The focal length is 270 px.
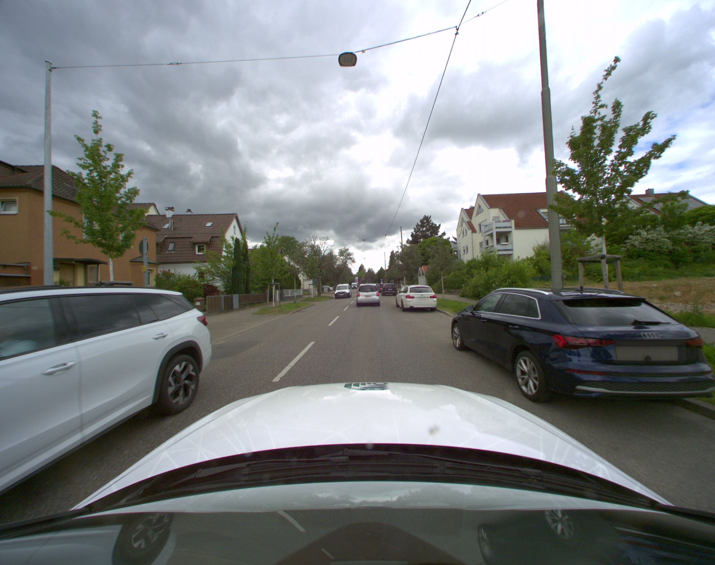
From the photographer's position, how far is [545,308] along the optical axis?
3450 millimetres

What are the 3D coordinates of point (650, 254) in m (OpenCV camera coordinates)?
(27.11, -2.42, 25.18)

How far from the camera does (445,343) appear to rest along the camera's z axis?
672cm

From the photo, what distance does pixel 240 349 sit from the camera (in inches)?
277

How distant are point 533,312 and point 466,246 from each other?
4021cm

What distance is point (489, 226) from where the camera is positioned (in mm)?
33594

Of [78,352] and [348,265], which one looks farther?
[348,265]

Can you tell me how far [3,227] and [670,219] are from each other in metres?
48.8

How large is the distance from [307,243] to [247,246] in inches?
493

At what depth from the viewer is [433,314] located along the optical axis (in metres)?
13.1

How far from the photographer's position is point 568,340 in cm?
305

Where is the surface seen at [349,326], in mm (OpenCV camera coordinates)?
(-497, 1649, 9874)

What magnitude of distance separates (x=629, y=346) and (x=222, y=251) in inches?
1003

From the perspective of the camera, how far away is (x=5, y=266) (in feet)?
41.6

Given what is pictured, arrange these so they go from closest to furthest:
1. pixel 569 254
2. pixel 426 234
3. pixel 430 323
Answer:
1. pixel 430 323
2. pixel 569 254
3. pixel 426 234

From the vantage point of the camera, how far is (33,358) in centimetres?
186

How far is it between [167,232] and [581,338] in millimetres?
34253

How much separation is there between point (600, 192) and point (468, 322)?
12.7ft

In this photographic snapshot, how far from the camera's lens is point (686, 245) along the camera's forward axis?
25933mm

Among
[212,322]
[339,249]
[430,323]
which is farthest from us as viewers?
[339,249]

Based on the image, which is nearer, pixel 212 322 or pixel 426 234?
pixel 212 322

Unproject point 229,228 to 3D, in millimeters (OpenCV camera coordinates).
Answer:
(-15005, -5820, 30240)
